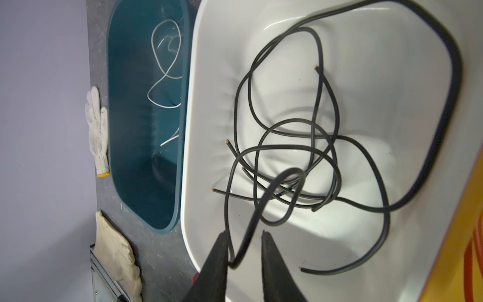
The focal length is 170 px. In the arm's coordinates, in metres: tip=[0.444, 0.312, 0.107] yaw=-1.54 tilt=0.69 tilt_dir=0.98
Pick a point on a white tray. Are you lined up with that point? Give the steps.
White tray: at (378, 78)
Where the gripper would land if it went straight down: (247, 236)
Offset right in the image ≈ 0.063 m
Offset up in the image ≈ 0.092 m
Image right, in the arm's axes = (cos(yaw), sin(yaw)) = (cos(-1.54), sin(-1.54)) = (0.031, -1.000)
Image up, in the arm's axes = (-sin(yaw), cos(yaw)) = (1.000, 0.031)
Move = offset right × image right + offset up × image up = 0.063 × (0.031, -1.000) + 0.092 × (1.000, 0.031) = (0.094, -0.060) m
New position = tip + move = (0.444, 0.312) + (0.094, -0.060) = (0.538, 0.252) m
Length of the move = √(0.094² + (-0.060)²) = 0.112 m
Lined up (within 0.02 m)? 0.112 ≥ 0.02, so no
